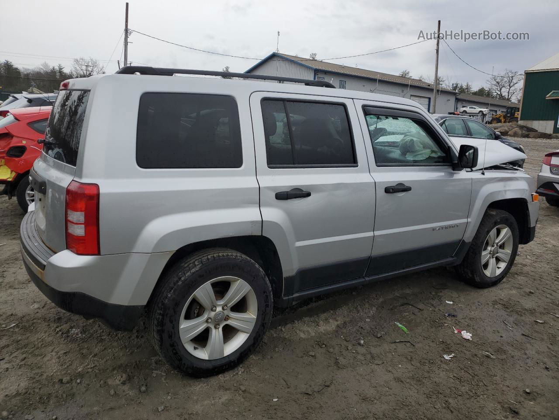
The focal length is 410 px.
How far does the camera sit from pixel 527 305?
3.97 meters

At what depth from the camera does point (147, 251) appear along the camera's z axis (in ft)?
7.61

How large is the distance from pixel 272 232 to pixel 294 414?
112 cm

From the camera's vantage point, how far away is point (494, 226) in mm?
4145

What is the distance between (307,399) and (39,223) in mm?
2128

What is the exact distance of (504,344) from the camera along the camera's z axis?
10.7ft

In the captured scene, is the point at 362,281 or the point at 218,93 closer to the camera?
the point at 218,93

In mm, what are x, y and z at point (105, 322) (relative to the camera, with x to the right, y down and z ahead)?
(-1025, 664, 2402)

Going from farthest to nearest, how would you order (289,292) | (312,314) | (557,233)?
1. (557,233)
2. (312,314)
3. (289,292)

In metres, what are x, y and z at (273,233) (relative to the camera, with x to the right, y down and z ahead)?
(-0.04, 0.16, 2.74)

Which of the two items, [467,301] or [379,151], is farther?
[467,301]

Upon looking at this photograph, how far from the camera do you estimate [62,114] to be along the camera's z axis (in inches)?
109

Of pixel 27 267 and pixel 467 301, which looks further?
pixel 467 301

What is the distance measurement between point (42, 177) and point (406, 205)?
2.70m

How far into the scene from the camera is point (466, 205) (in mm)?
3824

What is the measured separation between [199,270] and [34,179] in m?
1.35

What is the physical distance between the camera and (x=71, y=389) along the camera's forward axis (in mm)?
2561

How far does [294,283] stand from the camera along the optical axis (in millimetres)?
2994

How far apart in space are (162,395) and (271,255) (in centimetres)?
112

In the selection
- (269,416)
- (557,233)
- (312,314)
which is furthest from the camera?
(557,233)

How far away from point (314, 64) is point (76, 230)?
3530 cm

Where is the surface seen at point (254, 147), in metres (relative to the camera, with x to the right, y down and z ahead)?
(-0.16, -0.42, 2.71)

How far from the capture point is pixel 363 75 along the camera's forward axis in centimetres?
3675
